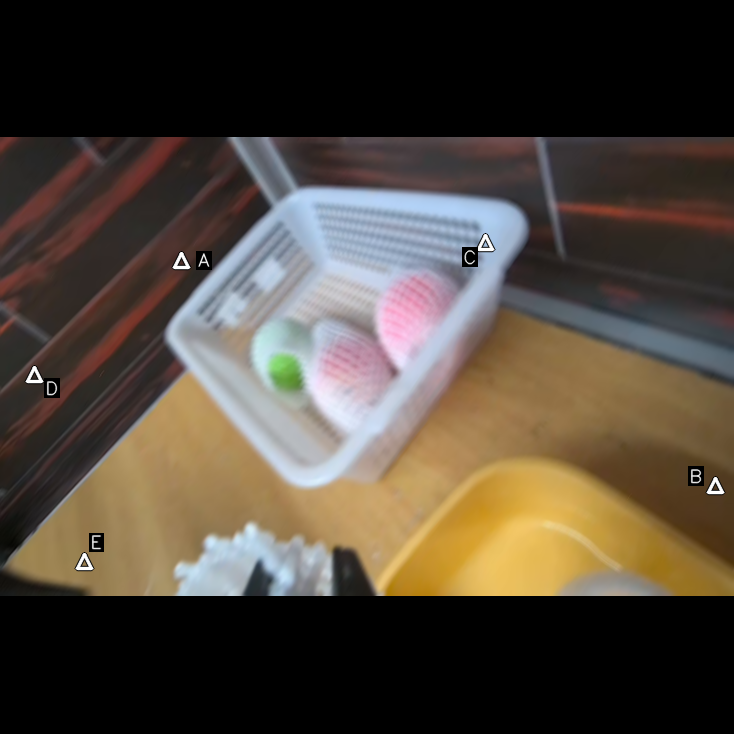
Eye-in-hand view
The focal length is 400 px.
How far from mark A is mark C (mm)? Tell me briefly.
About 482 millimeters, straight-line.
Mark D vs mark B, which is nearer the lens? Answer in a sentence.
The closer one is mark B.
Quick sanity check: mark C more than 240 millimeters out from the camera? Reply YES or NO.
YES.
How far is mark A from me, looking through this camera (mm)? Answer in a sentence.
I'd say 608 millimeters.
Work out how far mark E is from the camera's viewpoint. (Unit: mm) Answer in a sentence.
It's about 456 millimeters away.
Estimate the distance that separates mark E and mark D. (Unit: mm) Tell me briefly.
About 272 millimeters apart.
